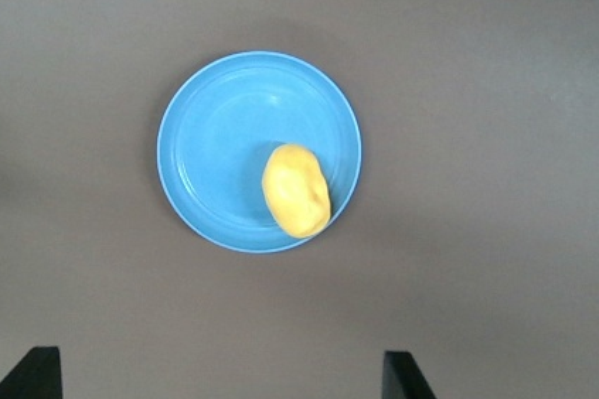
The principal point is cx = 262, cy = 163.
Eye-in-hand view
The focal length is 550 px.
Operator: Using the camera's axis convention (x right, y down, z forward), give the vector in mm that goes from the gripper's fingertips to the smooth yellow-orange potato.
Robot: (41, -36, 341)
